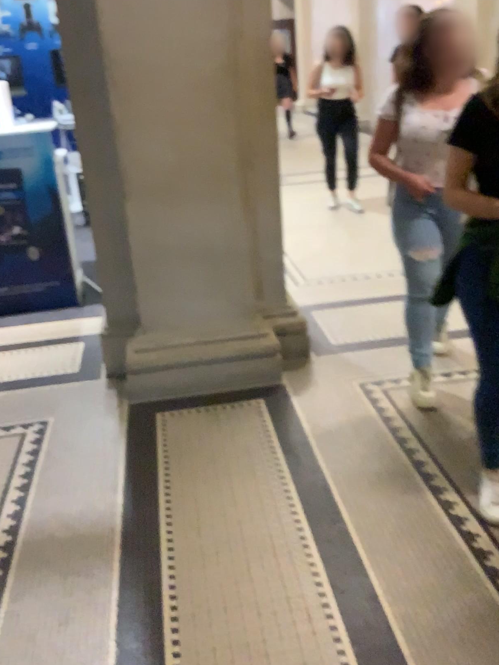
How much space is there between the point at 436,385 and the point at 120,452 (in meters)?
1.36

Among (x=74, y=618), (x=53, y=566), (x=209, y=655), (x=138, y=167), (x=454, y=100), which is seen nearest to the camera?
(x=209, y=655)

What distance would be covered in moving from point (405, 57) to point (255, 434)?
163cm

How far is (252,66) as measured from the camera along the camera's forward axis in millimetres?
2788

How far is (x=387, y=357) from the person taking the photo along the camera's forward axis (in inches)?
129

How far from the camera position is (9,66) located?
3.97 meters

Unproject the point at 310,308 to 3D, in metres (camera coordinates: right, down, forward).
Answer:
(0.37, -0.14, 3.96)

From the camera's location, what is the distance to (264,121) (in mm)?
2874

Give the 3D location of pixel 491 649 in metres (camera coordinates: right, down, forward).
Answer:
(0.61, 0.80, 1.72)

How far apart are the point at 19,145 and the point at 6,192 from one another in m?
0.28

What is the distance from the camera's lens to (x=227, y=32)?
2.61 meters

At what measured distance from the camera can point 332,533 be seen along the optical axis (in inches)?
84.1

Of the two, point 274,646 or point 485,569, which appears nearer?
point 274,646

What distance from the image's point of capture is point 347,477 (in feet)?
7.89

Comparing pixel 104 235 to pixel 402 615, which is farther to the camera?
pixel 104 235

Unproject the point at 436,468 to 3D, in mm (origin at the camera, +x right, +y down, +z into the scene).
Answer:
(667, 484, 2397)

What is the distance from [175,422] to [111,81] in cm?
145

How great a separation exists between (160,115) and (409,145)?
1.01 meters

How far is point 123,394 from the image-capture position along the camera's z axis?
3.04 m

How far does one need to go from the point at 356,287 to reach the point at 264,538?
237 cm

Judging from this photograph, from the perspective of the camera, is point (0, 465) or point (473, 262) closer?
point (473, 262)

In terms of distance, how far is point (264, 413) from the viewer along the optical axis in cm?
288

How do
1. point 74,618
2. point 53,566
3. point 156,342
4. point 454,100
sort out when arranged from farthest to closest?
point 156,342
point 454,100
point 53,566
point 74,618
